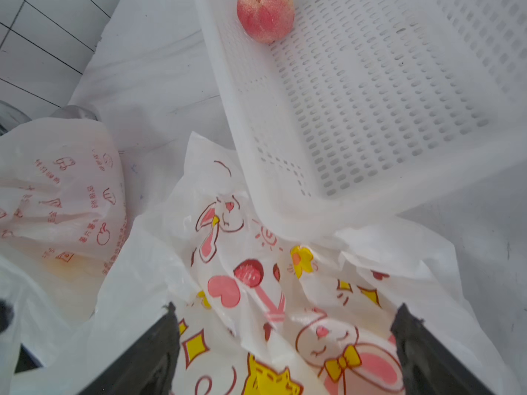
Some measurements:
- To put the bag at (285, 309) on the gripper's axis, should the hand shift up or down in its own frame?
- down
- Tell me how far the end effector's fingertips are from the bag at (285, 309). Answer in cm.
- about 10.8 centimetres
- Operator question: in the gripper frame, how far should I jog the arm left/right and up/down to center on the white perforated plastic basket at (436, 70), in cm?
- 16.2 centimetres right; 7.1 centimetres up
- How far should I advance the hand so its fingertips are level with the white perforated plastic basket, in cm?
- about 23.7 centimetres
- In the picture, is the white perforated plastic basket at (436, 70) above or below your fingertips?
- above
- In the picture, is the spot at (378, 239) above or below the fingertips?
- above
